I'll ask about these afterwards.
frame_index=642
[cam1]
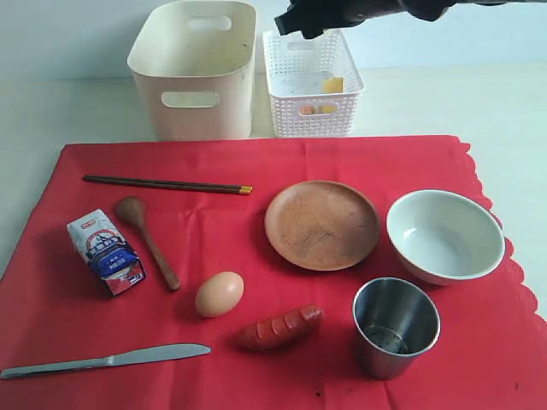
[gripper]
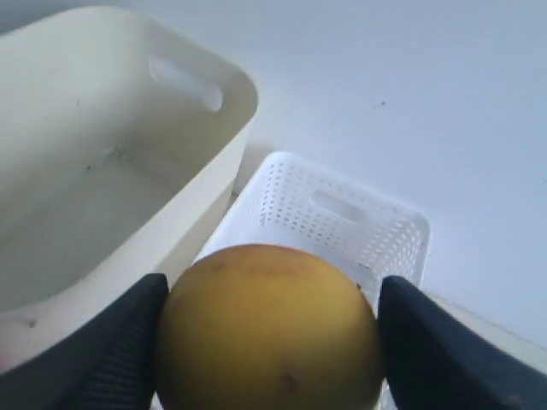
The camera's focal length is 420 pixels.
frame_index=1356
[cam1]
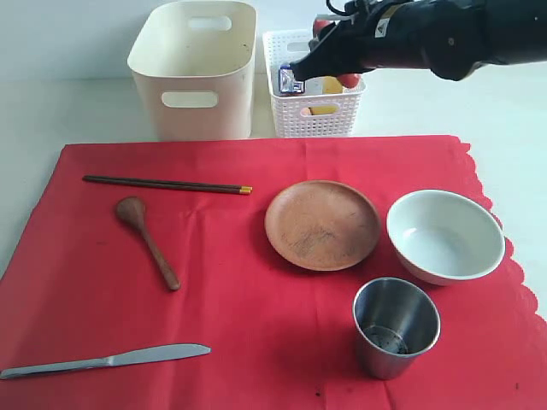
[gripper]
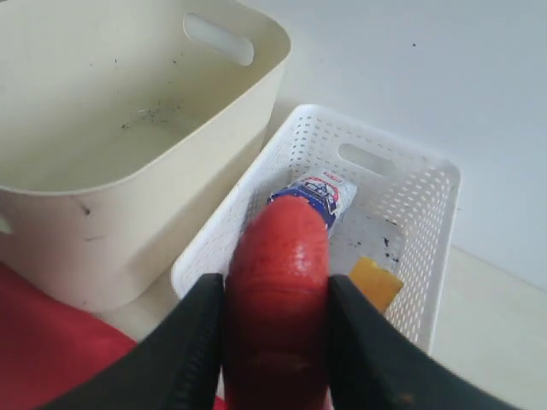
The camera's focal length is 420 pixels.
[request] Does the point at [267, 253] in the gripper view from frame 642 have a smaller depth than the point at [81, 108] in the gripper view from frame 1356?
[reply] yes
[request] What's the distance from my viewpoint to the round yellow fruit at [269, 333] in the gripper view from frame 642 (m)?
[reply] 0.088
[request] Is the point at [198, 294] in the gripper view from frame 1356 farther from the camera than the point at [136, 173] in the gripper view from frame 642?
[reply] no
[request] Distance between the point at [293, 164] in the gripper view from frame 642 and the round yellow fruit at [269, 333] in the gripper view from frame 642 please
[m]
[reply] 0.279
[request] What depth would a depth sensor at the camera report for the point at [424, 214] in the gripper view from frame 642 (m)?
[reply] 0.347
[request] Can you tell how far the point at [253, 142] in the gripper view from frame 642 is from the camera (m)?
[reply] 0.382
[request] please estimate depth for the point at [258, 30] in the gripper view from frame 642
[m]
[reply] 0.313
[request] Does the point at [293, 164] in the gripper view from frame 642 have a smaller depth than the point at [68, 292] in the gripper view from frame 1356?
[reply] no
